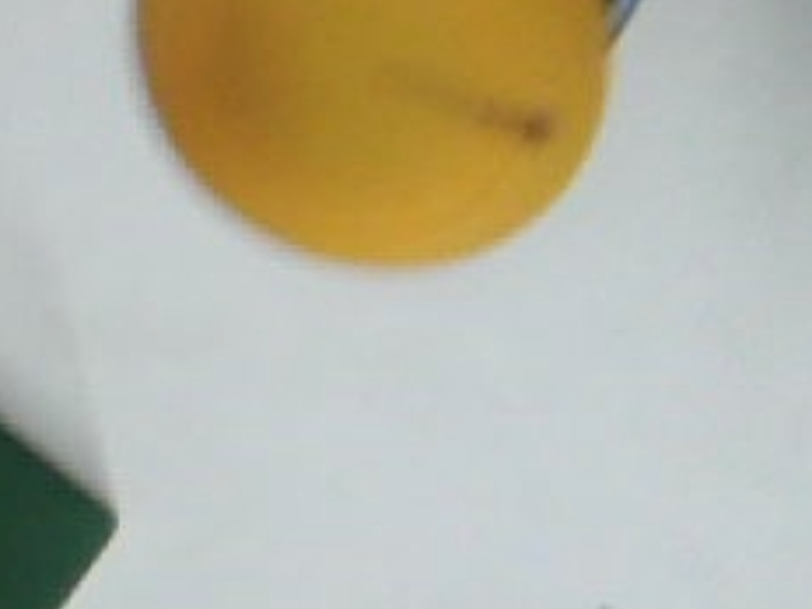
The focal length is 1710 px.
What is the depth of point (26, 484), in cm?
26.6
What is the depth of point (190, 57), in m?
0.14
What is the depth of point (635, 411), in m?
0.23
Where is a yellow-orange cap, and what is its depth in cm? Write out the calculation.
Location: (372, 5)
Endpoints: (141, 33), (607, 33)
Size in the image = 607 - 141 = 466 px
Actual size: about 3.7 cm
Depth = focal length * actual size / size in the image = 1710 * 3.7 / 466 = 13.6 cm
